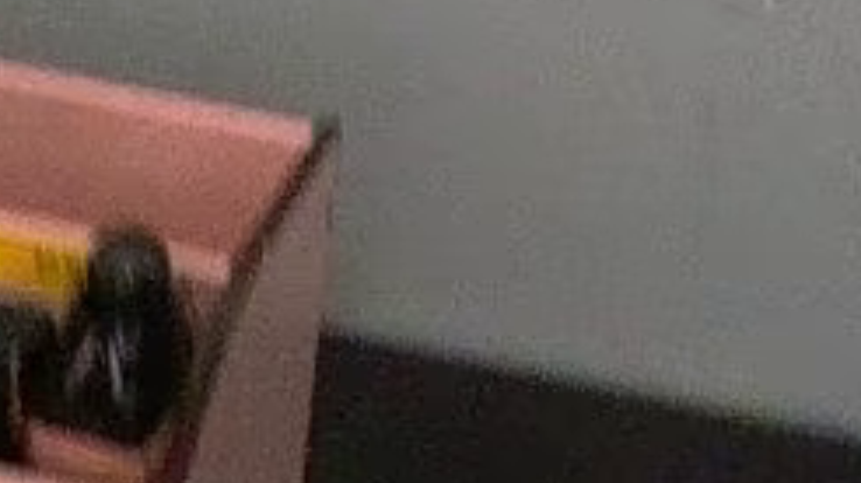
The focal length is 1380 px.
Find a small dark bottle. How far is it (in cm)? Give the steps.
Position in the image: (124, 341)
Opposite edges: (107, 435), (157, 238)
Apparent size = sqrt((157 - 107)**2 + (435 - 238)**2) = 203 px
Physical size ~ 4.1 cm
Depth = focal length * physical size / apparent size = 1380 * 4.1 / 203 = 27.9 cm
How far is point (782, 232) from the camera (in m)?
0.472
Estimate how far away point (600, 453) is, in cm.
46.4
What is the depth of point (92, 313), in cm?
27.2
